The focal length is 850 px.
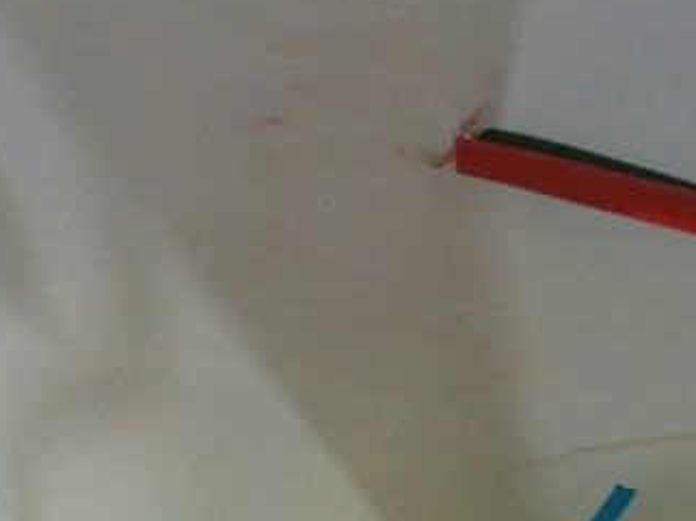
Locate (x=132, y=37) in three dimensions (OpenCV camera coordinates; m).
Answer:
(-0.022, -0.023, 0.090)

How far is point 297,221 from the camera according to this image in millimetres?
88

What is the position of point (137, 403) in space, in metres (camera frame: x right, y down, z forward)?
(-0.025, 0.017, 0.100)

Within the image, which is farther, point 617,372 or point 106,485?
point 106,485

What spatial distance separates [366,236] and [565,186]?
0.067 ft

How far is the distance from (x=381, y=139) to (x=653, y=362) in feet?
0.109

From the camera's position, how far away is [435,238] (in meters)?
0.083

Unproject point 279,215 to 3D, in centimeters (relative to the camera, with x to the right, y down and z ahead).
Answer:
(-0.7, -0.5, 8.8)

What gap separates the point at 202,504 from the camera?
3.93 inches

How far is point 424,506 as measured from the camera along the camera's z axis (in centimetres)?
9.0

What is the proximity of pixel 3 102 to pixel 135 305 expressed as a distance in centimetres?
2.7

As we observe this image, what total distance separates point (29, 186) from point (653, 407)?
0.072m

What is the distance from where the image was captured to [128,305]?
97mm

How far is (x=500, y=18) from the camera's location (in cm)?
7.7

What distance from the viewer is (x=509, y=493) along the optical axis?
8.6 centimetres

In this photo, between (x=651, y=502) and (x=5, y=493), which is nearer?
(x=651, y=502)

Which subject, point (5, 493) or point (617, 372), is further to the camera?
point (5, 493)

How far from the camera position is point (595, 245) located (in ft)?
0.257

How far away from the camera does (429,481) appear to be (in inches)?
3.51

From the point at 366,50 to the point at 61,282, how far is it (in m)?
0.045
